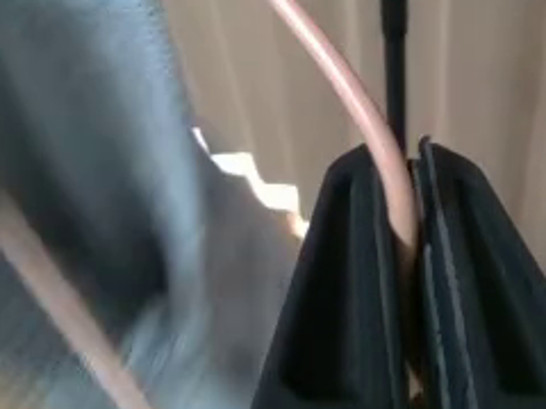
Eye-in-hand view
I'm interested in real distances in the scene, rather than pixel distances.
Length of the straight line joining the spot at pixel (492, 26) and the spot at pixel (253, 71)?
about 54.6 centimeters
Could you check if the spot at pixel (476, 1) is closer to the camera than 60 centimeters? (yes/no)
no
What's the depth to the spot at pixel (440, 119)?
about 100.6 centimeters
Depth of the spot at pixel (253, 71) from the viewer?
about 127.8 centimeters
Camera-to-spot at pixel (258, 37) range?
about 119.9 centimeters
